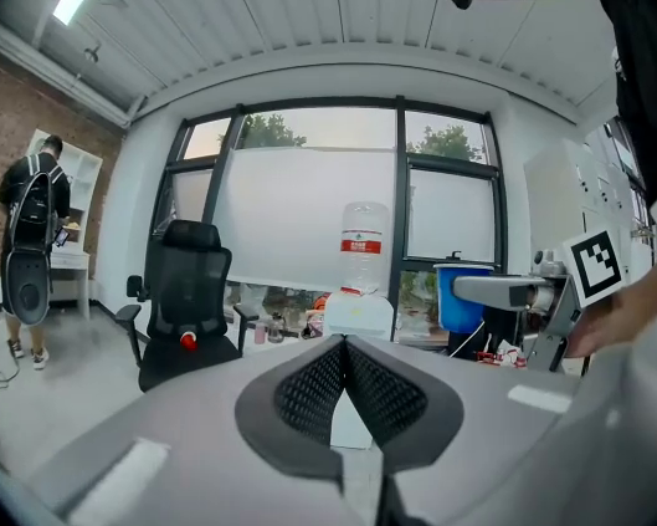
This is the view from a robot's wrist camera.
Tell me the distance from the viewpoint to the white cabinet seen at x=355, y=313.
About 0.766 m

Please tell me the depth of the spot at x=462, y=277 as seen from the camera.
About 0.167 m

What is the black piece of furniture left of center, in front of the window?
It is an office chair with armrests and a headrest.

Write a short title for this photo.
Gripper's view of a bright workroom

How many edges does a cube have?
Twelve edges

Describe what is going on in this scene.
A gripper with dark, perforated fingers reaches out over a pale surface in a bright room with large, partly covered windows. An office chair, a water dispenser and another piece of equipment with a square black-and-white marker are in front of it. One person stands on the far left with a large case on their back, and part of someone else shows at the right edge.

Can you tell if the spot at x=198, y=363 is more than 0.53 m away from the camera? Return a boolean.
True

